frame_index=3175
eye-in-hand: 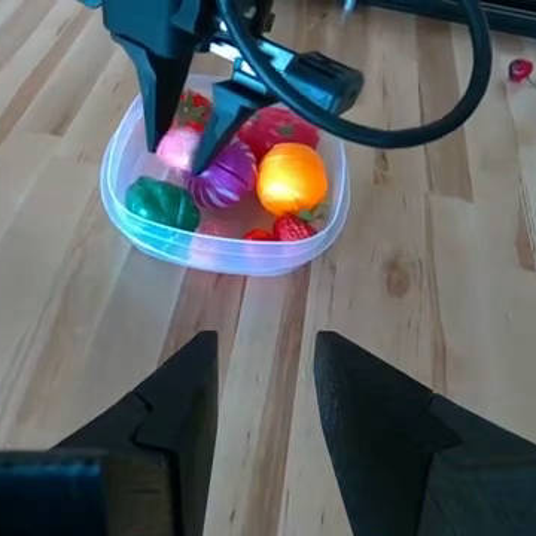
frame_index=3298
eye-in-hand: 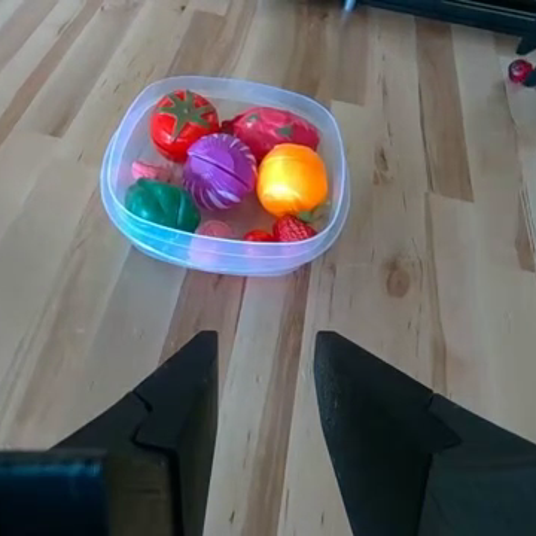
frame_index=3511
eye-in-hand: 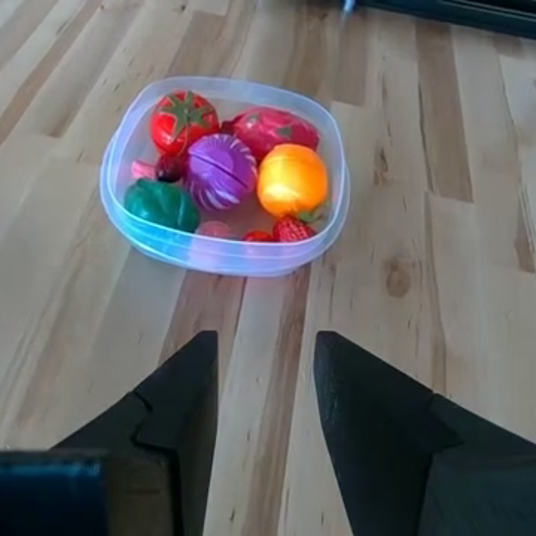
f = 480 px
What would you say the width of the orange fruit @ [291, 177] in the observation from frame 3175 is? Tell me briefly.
Looks like 0.05 metres.
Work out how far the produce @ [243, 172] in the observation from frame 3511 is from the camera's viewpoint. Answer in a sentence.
It's roughly 0.33 metres from the lens.
